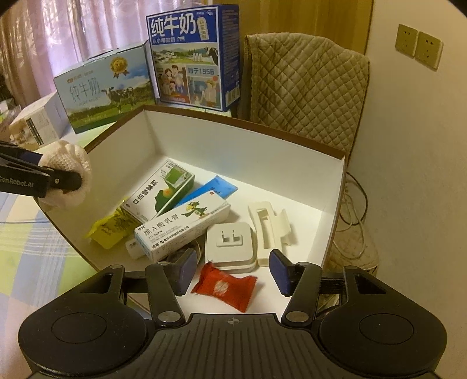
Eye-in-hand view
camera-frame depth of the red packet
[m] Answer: 0.233
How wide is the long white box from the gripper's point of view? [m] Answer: 0.046
